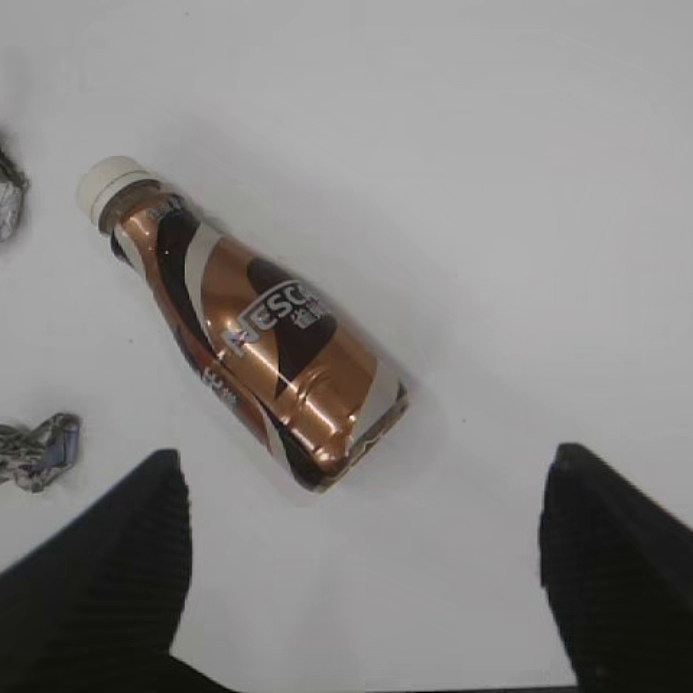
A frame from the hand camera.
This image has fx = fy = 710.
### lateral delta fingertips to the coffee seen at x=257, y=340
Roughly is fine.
Close to 4 cm left.

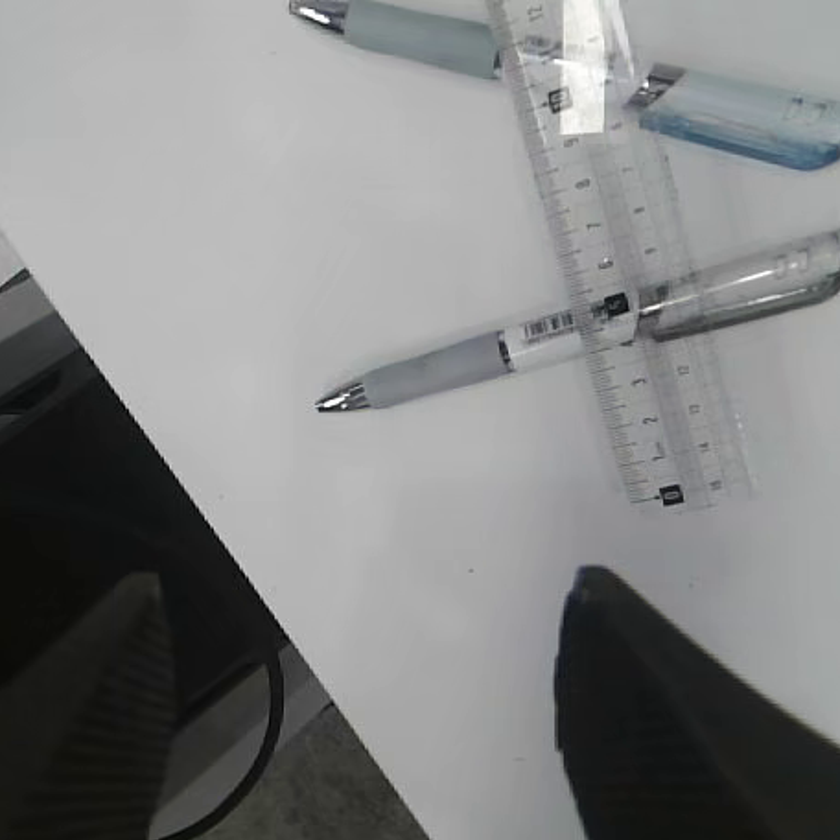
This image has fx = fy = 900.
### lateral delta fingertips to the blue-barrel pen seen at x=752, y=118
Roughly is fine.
Close to 9 cm right.

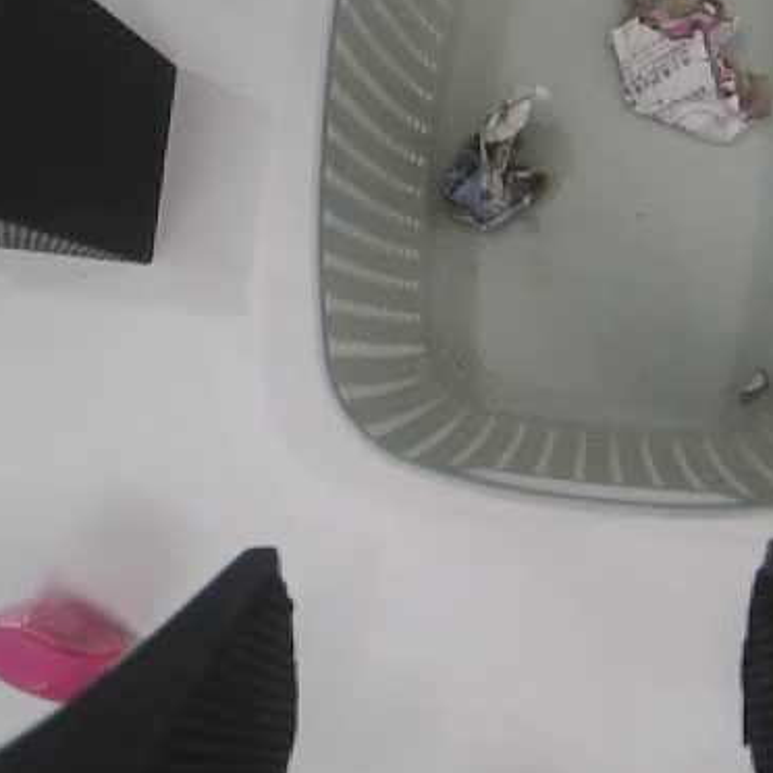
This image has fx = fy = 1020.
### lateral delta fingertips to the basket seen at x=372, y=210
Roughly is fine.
Close to 4 cm left.

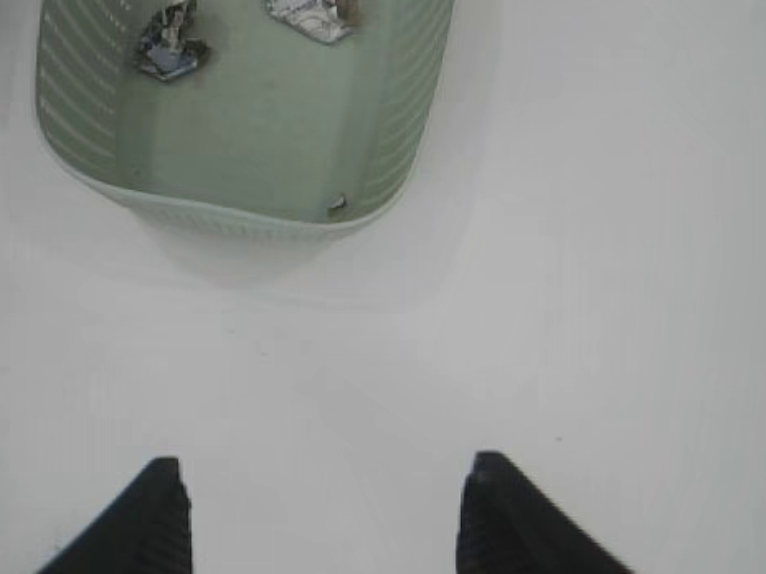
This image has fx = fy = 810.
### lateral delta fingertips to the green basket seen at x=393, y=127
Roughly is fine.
Close to 4 cm right.

